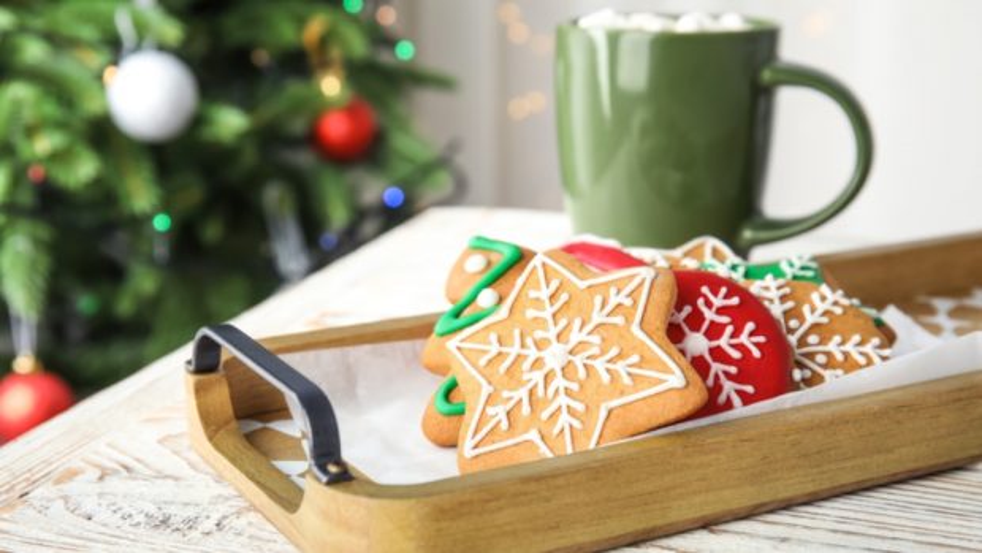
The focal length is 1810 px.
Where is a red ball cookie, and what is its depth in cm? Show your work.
Position in the image: (729, 341)
Opposite edges: (683, 271), (767, 398)
Apparent size = √((767 - 683)² + (398 - 271)²) = 152 px
Real size ≈ 4.9 cm
Distance from the camera = focal length × real size / apparent size = 1810 × 4.9 / 152 = 58.3 cm
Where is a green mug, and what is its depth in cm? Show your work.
Position in the image: (681, 133)
Opposite edges: (558, 118), (871, 156)
Apparent size = √((871 - 558)² + (156 - 118)²) = 315 px
Real size ≈ 14.3 cm
Distance from the camera = focal length × real size / apparent size = 1810 × 14.3 / 315 = 82.2 cm
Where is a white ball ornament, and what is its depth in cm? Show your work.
Position in the image: (152, 95)
Opposite edges: (149, 51), (156, 141)
Apparent size = √((156 - 149)² + (141 - 51)²) = 90 px
Real size ≈ 5.9 cm
Distance from the camera = focal length × real size / apparent size = 1810 × 5.9 / 90 = 118.7 cm
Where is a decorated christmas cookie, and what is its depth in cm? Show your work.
Position in the image: (570, 363)
Opposite edges: (466, 408), (669, 316)
Apparent size = √((669 - 466)² + (408 - 316)²) = 223 px
Real size ≈ 7.0 cm
Distance from the camera = focal length × real size / apparent size = 1810 × 7.0 / 223 = 56.8 cm
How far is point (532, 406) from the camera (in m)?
0.572
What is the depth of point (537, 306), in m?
0.591
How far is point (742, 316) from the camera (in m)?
0.596
